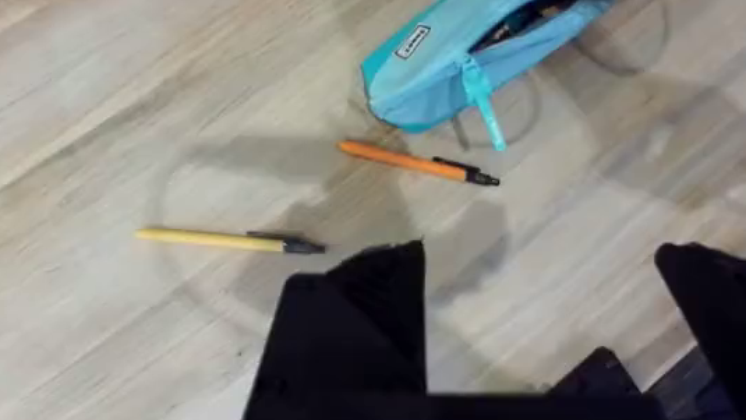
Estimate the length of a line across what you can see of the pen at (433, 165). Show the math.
Real size ≈ 14.6 cm
Edges: (339, 143), (499, 181)
Apparent size = √((499 − 339)² + (181 − 143)²) = 164 px
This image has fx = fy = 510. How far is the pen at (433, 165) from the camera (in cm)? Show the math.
Depth = focal length × real size / apparent size = 510 × 14.6 / 164 = 45.4 cm
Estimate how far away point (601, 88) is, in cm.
48.8
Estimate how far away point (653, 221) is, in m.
0.508
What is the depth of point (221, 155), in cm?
41.7
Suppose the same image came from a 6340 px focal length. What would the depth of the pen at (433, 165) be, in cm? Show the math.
Depth = focal length × real size / apparent size = 6340 × 14.6 / 164 = 564.4 cm
